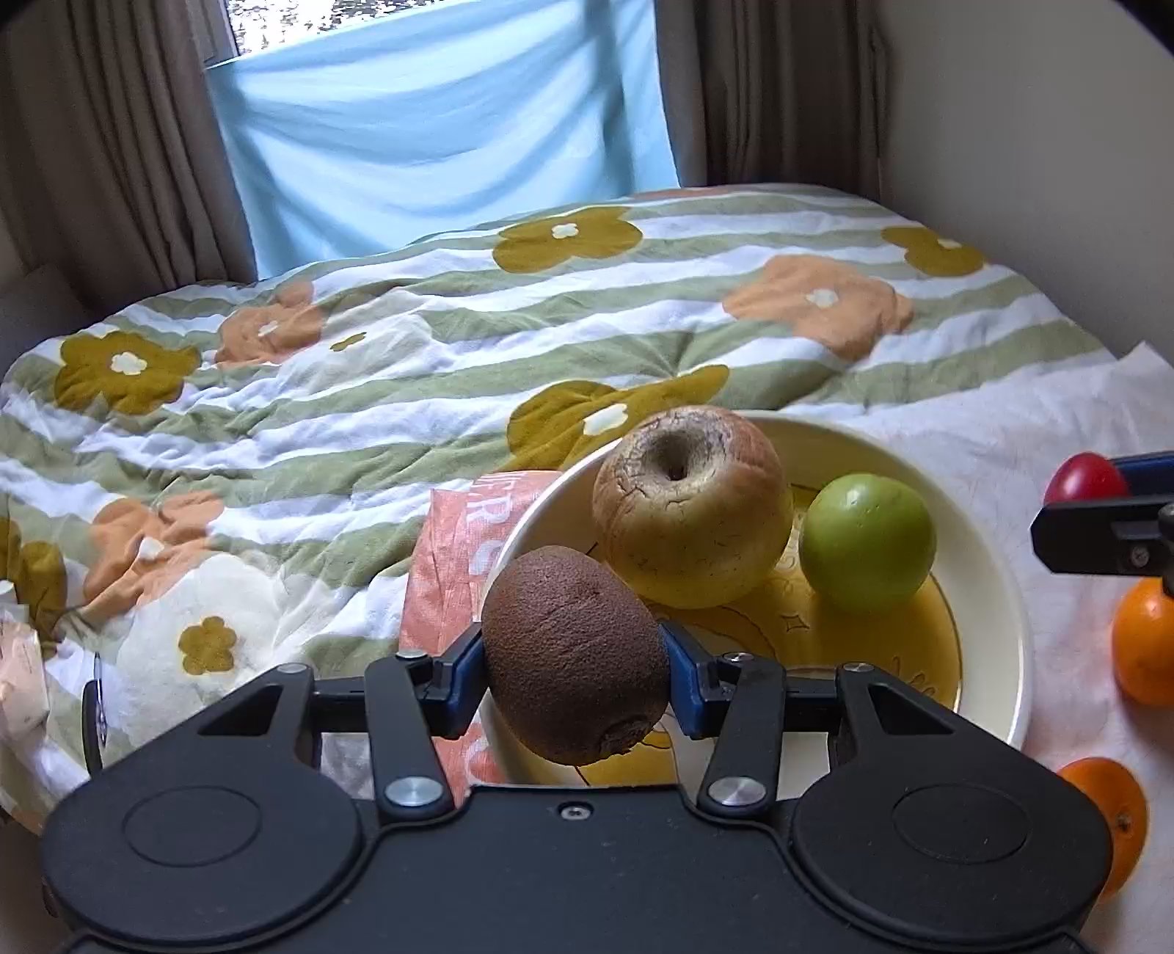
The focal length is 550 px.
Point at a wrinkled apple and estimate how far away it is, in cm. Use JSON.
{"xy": [694, 507], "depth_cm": 16.5}
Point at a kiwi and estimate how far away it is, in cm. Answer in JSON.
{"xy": [577, 657], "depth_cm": 12.3}
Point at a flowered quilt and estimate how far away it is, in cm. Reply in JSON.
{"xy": [441, 331], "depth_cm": 74.8}
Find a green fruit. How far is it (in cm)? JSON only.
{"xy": [868, 541], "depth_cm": 16.3}
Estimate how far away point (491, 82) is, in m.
1.012
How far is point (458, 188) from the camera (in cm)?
118.8
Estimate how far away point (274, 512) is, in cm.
58.4
